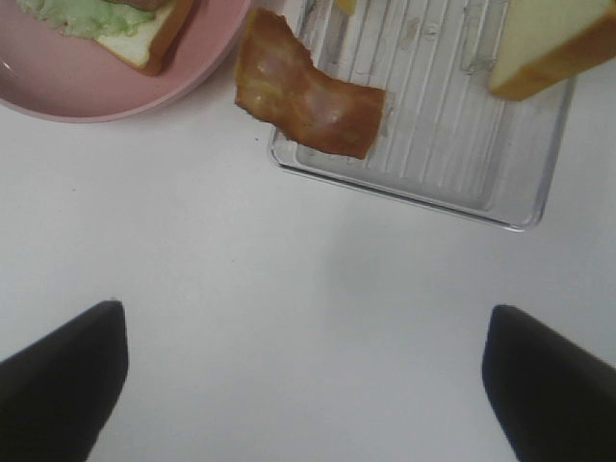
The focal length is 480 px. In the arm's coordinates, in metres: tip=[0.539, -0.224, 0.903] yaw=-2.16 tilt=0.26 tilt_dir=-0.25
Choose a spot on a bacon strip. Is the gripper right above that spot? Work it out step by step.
Bacon strip: pixel (323, 113)
Where the gripper would land: (326, 234)
Error right in the image ≈ -0.003 m
Error up in the image ≈ 0.070 m
Image right, in the arm's axes = (cos(yaw), sin(yaw)) = (cos(-2.16), sin(-2.16)) = (-0.556, -0.831)
Image up, in the arm's axes = (-sin(yaw), cos(yaw)) = (0.831, -0.556)
Move = error right × image right + error up × image up = -0.003 × (-0.556, -0.831) + 0.070 × (0.831, -0.556) = (0.060, -0.036) m
New position = tip + move = (0.539, -0.224) + (0.060, -0.036) = (0.599, -0.260) m
Distance to move = √(0.060² + (-0.036)²) = 0.070 m
Lined up (within 0.02 m)? 0.070 ≥ 0.02, so no
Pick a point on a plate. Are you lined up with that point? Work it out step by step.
Plate: pixel (59, 77)
Where the gripper would land: (326, 234)
Error right in the image ≈ -0.160 m
Error up in the image ≈ 0.089 m
Image right, in the arm's axes = (cos(yaw), sin(yaw)) = (cos(-2.16), sin(-2.16)) = (-0.556, -0.831)
Image up, in the arm's axes = (-sin(yaw), cos(yaw)) = (0.831, -0.556)
Move = error right × image right + error up × image up = -0.160 × (-0.556, -0.831) + 0.089 × (0.831, -0.556) = (0.163, 0.083) m
New position = tip + move = (0.539, -0.224) + (0.163, 0.083) = (0.702, -0.141) m
Distance to move = √(0.163² + 0.083²) = 0.183 m
Lined up (within 0.02 m)? 0.183 ≥ 0.02, so no
